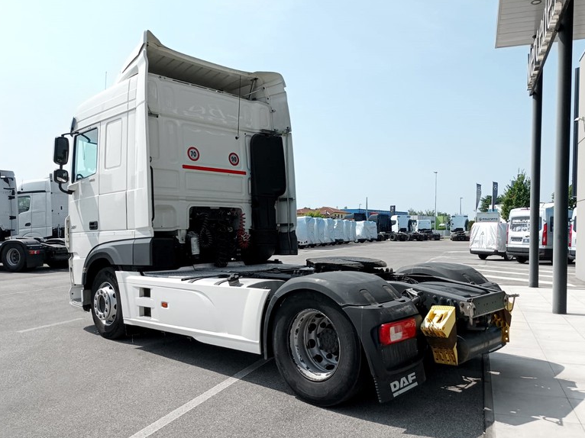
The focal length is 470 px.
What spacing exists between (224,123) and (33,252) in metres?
12.2

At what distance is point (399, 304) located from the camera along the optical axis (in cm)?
371

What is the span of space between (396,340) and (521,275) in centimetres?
1323

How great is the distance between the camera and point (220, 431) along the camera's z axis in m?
3.41

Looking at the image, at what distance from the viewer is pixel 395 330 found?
139 inches

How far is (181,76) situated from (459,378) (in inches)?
206

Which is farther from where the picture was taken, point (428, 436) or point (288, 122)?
point (288, 122)

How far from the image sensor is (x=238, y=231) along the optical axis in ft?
22.2

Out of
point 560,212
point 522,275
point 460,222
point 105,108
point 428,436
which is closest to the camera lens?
point 428,436

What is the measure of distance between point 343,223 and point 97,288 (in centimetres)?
3610

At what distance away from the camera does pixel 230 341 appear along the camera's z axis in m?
4.53

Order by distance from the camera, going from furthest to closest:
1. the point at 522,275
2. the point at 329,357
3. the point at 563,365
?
the point at 522,275 → the point at 563,365 → the point at 329,357

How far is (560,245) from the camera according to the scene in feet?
26.8

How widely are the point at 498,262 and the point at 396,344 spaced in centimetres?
1888

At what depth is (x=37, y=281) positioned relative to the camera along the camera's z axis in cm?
1320

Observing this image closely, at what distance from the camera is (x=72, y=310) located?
334 inches

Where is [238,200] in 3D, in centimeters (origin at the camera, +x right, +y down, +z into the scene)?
(-78, -27, 677)

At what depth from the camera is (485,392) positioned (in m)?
4.19

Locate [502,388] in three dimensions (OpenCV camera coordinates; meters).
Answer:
(1.91, 1.54, 4.28)

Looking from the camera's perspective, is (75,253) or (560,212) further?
(560,212)

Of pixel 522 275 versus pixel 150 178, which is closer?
pixel 150 178

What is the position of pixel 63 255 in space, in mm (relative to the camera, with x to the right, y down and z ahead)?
(-8159, 1292, 16711)

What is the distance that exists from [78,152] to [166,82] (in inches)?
75.0
